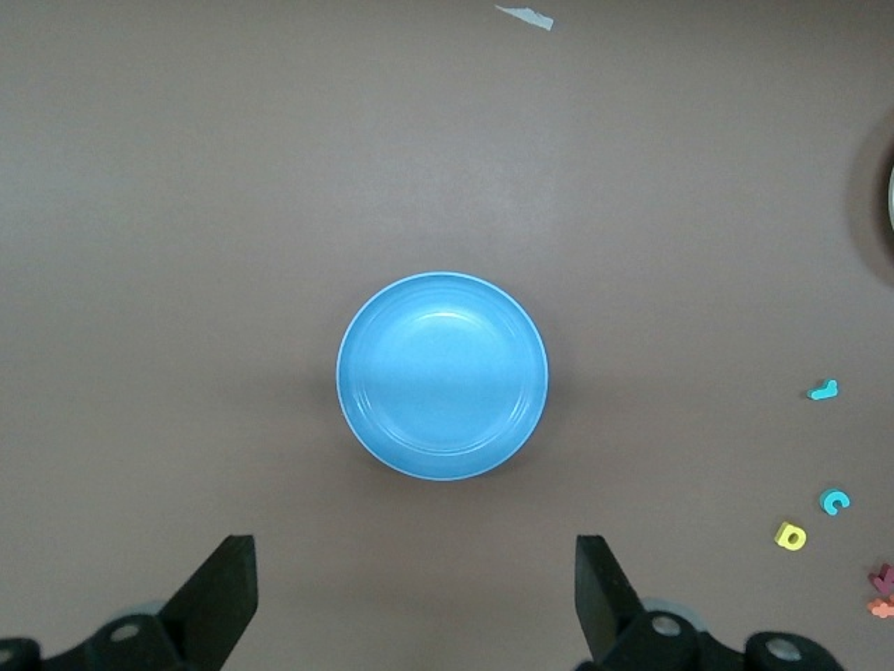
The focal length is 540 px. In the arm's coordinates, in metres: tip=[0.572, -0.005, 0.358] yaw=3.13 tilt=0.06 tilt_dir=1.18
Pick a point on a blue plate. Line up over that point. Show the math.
Blue plate: at (442, 373)
Going straight down, the gripper lands at: (449, 350)
Error right in the image ≈ -0.008 m
Error up in the image ≈ -0.022 m
Image right, in the arm's axes = (cos(yaw), sin(yaw)) = (cos(3.13), sin(3.13)) = (-1.000, 0.012)
Image up, in the arm's axes = (-sin(yaw), cos(yaw)) = (-0.012, -1.000)
Move = error right × image right + error up × image up = -0.008 × (-1.000, 0.012) + (-0.022) × (-0.012, -1.000) = (0.008, 0.022) m
Goal = tip + move = (0.572, -0.005) + (0.008, 0.022) = (0.580, 0.017) m
Distance to move = √(0.008² + 0.022²) = 0.023 m
Already lined up (within 0.02 m)? 0.023 ≥ 0.02, so no
